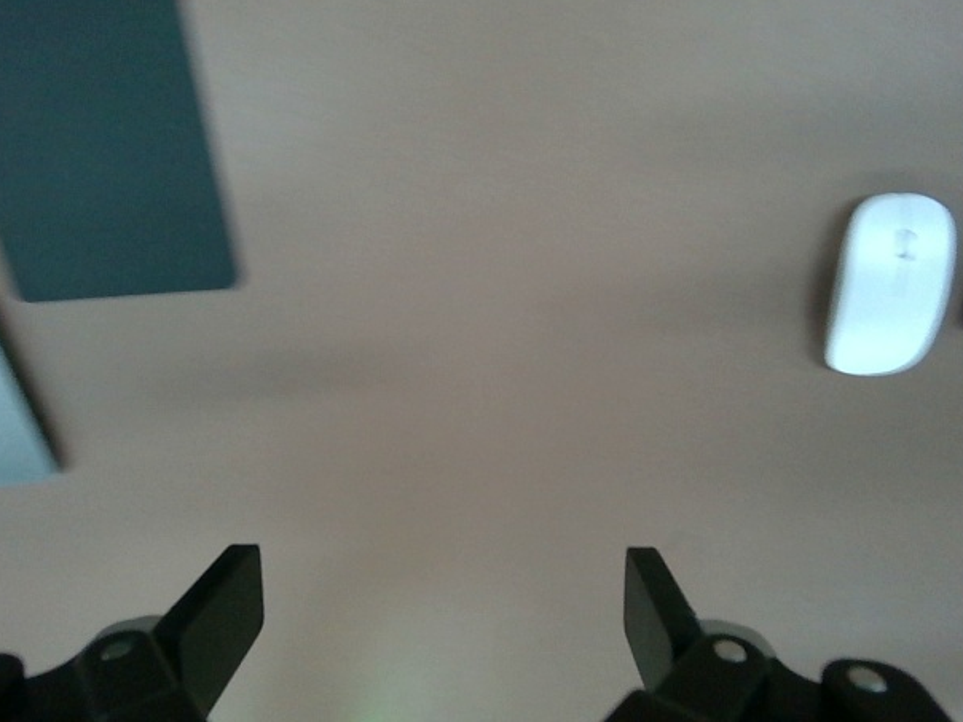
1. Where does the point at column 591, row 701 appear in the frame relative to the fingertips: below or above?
Below.
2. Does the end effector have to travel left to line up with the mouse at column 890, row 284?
No.
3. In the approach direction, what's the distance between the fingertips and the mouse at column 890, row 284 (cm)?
~19.1 cm.
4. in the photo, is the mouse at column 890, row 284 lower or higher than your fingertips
Higher.
